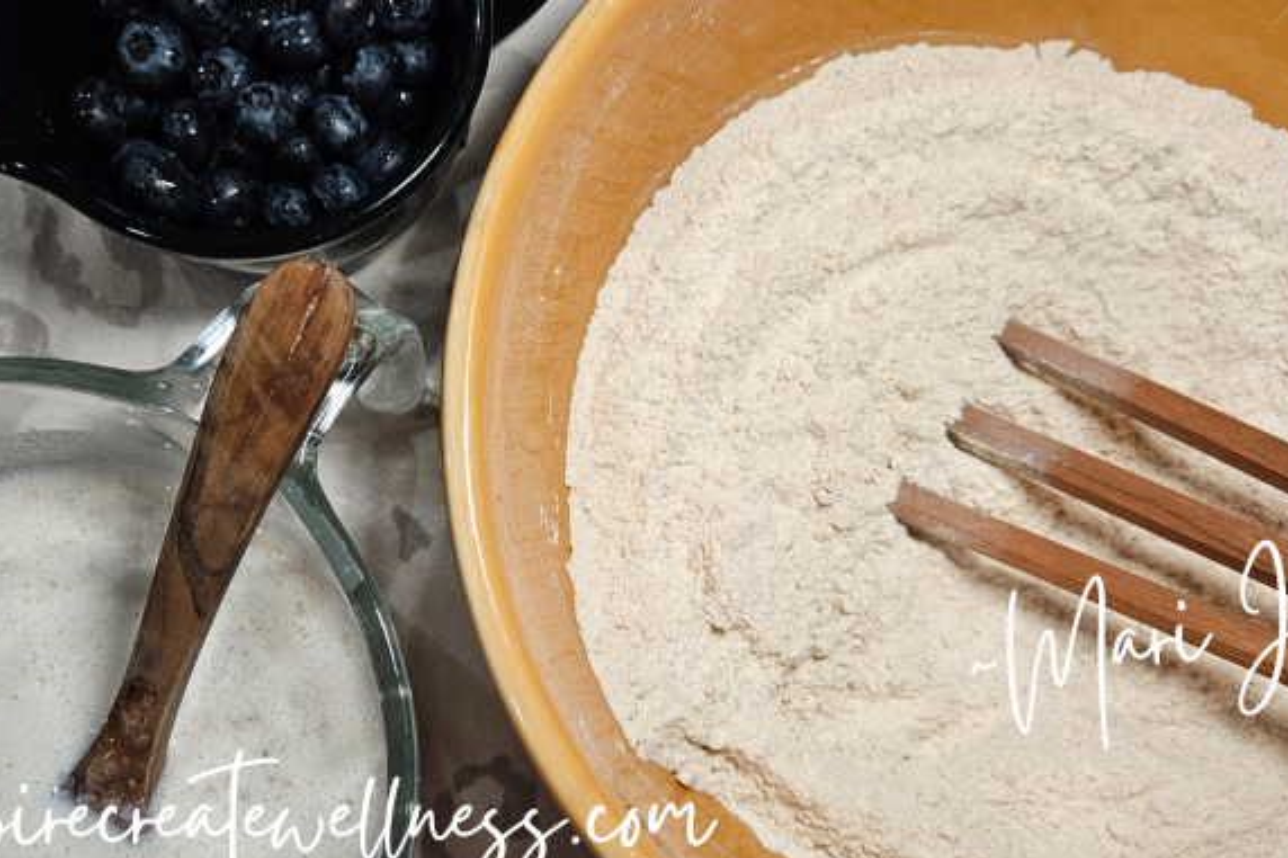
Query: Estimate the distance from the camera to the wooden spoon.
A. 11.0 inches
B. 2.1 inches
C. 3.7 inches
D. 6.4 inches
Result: A. 11.0 inches
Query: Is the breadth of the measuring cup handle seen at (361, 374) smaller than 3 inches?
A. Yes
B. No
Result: A. Yes
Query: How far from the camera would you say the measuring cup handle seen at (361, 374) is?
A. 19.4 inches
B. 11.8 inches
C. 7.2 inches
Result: B. 11.8 inches
